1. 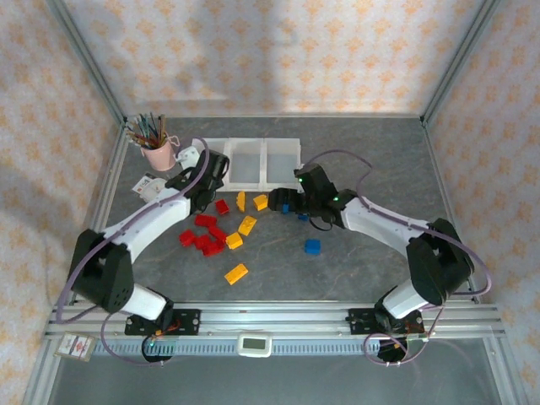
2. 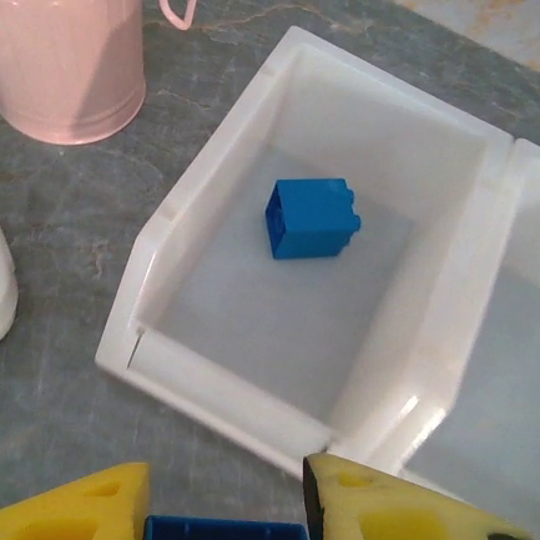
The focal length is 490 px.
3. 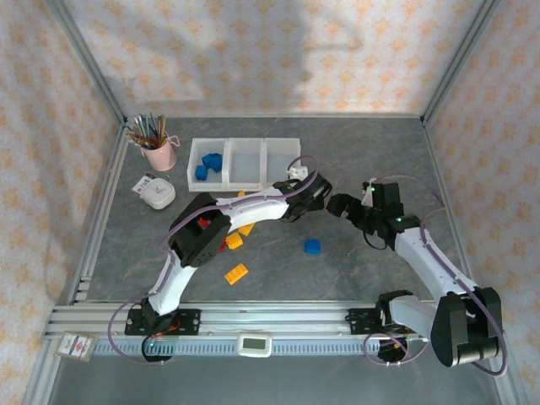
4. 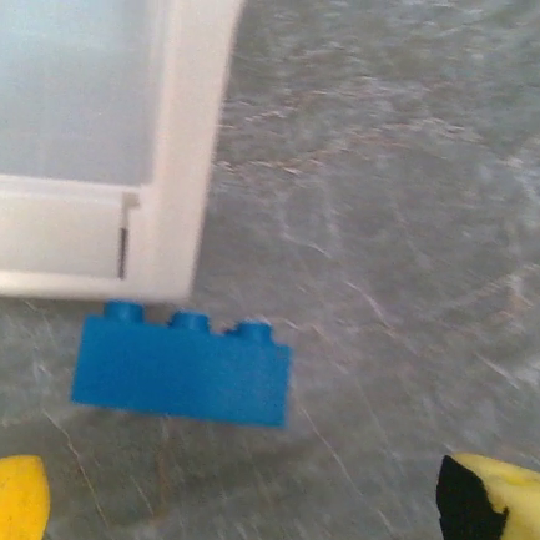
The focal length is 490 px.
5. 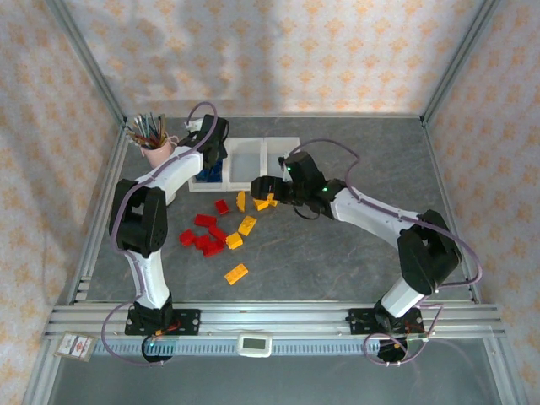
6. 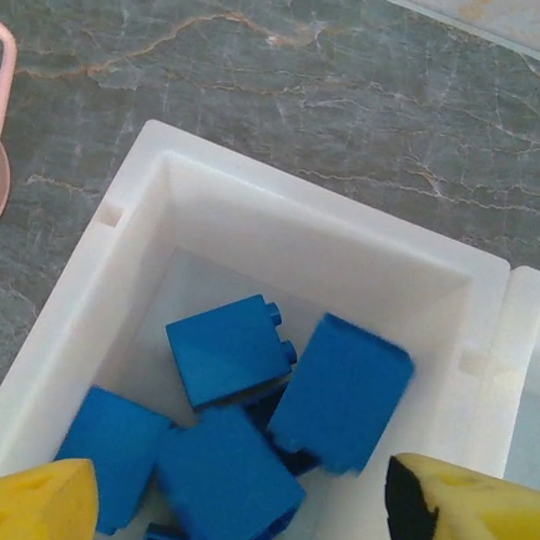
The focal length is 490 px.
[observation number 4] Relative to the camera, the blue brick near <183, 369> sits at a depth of 10.9 cm.
